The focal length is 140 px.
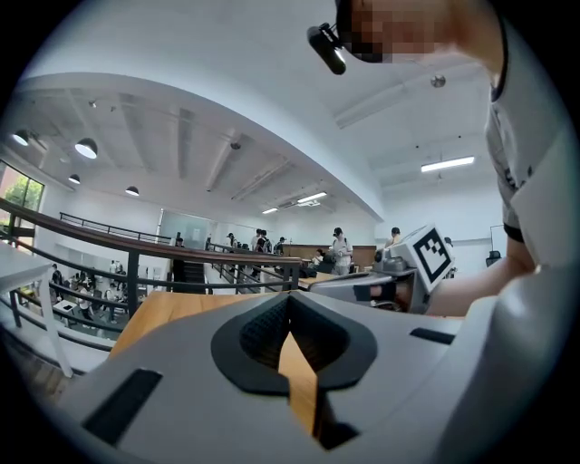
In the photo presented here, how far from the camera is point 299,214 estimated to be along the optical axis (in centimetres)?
614.0

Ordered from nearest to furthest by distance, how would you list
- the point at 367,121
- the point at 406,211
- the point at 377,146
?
the point at 367,121 < the point at 377,146 < the point at 406,211

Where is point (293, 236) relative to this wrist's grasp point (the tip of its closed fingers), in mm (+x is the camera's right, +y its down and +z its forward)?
(239, 407, 5890)

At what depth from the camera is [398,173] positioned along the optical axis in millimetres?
2997

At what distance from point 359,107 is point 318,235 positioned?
167.92 inches

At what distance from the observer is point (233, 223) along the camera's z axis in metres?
5.47

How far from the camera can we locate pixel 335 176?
5.858 ft

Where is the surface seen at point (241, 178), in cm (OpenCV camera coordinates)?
(-163.9, -173.1, 457.9)

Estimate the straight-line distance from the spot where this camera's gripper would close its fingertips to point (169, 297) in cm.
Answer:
75.1

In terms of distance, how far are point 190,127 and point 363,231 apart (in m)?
5.58

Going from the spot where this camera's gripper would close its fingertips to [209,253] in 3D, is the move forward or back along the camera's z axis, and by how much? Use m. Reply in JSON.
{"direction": "forward", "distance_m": 0.711}

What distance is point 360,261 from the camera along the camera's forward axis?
3.97m

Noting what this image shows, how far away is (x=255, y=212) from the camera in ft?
18.96

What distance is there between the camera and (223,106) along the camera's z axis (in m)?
0.83

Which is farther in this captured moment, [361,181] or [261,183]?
[261,183]

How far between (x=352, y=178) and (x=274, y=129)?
1616 millimetres

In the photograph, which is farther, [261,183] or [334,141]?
[261,183]

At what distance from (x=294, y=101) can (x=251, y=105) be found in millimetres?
742

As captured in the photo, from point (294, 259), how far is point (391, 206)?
3.91 meters

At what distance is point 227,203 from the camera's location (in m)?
5.57

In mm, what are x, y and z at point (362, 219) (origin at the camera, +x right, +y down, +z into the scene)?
(2470, -227, 4198)

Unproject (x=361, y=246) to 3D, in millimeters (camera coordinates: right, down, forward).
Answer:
(2365, 628, 4057)

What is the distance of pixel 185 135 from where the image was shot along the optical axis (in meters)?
2.54

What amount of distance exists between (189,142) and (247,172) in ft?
6.41

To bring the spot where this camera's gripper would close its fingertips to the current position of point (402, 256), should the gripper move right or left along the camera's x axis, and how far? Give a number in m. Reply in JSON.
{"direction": "right", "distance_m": 0.142}

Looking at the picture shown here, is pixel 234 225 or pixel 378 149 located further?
pixel 234 225

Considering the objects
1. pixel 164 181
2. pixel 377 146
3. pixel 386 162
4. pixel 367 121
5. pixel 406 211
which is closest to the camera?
pixel 367 121
